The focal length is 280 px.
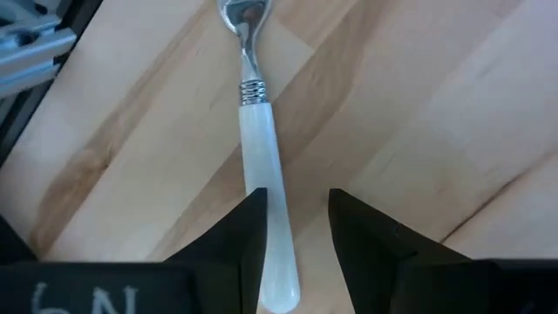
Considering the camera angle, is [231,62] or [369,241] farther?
[231,62]

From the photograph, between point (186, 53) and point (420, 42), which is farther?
point (186, 53)

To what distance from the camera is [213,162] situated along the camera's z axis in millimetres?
121

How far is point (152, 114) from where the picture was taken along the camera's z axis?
0.13m

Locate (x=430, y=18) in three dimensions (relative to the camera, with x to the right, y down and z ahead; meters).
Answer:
(0.053, -0.048, 0.098)

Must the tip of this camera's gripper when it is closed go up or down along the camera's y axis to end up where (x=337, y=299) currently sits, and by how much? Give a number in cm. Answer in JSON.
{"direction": "down", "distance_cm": 3.8}

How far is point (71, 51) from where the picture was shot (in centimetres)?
13.7

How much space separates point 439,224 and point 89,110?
0.16 meters

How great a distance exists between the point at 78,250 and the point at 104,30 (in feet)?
0.36

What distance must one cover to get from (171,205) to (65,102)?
75 millimetres

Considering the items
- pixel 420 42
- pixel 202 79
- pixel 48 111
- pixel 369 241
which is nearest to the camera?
pixel 369 241

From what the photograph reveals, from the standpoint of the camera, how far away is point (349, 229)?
0.289ft

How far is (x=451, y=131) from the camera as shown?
0.10 metres

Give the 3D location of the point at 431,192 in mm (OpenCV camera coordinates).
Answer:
(55, 13, 101)

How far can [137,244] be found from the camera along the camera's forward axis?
0.13m

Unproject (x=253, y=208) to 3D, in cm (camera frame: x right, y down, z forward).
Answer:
(-0.8, 1.6, 8.6)

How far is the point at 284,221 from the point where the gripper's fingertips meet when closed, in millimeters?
11

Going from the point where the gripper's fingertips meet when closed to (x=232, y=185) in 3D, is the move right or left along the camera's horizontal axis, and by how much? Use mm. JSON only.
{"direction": "left", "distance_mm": 30}

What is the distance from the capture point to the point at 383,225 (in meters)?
0.08

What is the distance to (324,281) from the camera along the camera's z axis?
0.370ft

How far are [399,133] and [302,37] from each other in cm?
5.1

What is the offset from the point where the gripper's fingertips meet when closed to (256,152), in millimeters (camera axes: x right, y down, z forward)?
(-19, -20, 1)

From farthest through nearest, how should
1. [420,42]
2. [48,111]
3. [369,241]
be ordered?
1. [48,111]
2. [420,42]
3. [369,241]

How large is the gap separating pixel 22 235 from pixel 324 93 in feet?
0.57

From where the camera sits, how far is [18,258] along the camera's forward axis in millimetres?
142

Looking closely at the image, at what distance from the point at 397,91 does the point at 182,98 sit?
0.09 metres
